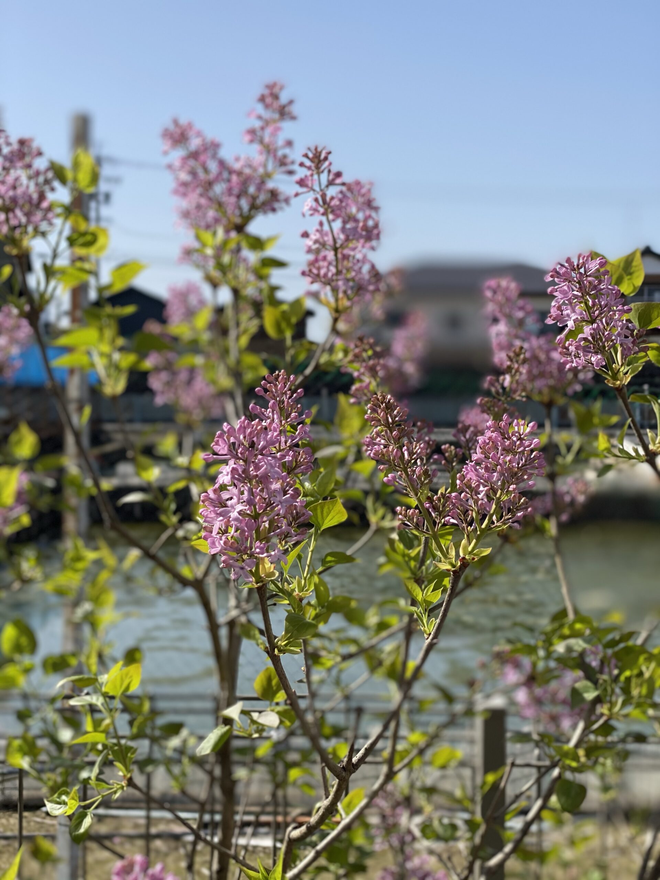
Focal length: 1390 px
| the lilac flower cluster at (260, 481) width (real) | 6.3cm |
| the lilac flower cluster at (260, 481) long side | 13.4cm |
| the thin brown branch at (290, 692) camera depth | 91.3cm |
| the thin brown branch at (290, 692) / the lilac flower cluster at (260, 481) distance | 14.3cm |
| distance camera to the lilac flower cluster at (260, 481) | 88.4cm |
